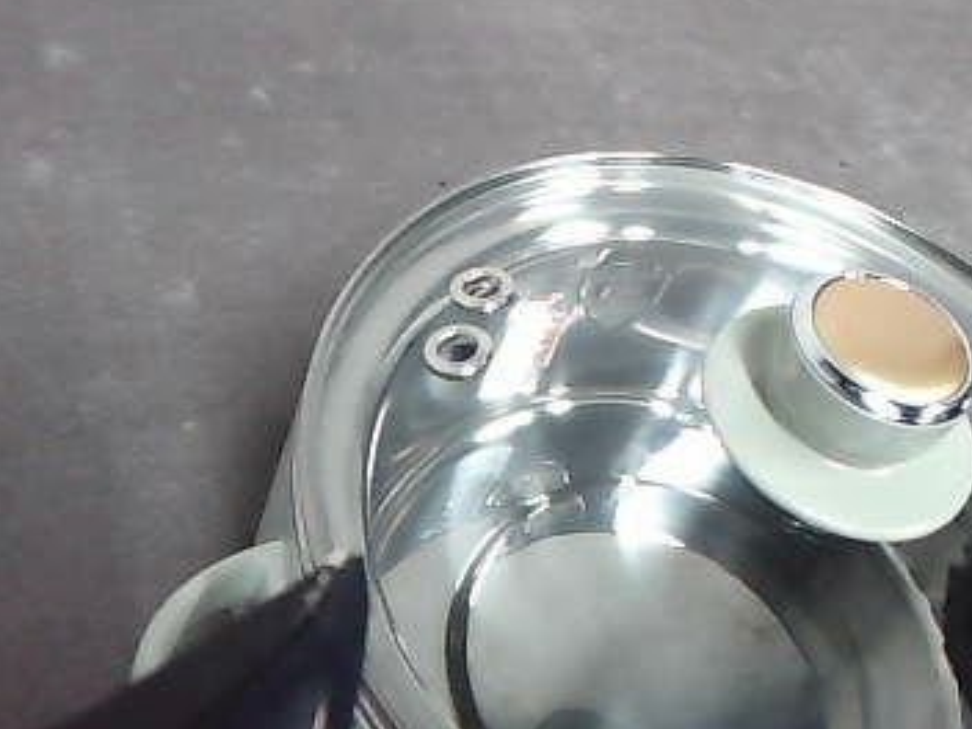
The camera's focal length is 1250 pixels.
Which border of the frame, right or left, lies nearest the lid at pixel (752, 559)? right
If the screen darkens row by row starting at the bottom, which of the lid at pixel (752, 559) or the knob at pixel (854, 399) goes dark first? the lid
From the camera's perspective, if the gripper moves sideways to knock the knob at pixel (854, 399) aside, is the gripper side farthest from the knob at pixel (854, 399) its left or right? left
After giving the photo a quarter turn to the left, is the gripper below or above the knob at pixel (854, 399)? below
